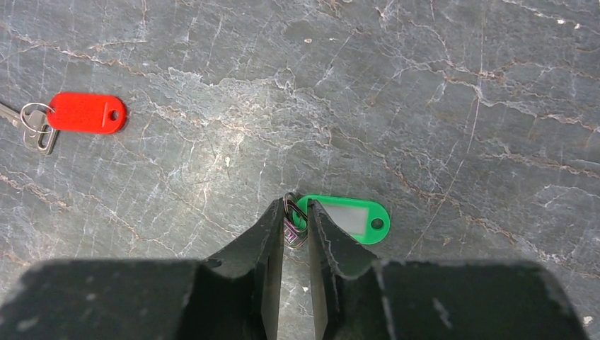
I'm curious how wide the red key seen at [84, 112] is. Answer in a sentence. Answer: My estimate is 0.9 inches.
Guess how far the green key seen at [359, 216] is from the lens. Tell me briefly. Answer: Looks like 6.1 inches.
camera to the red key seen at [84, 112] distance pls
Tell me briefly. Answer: 6.8 inches or so.
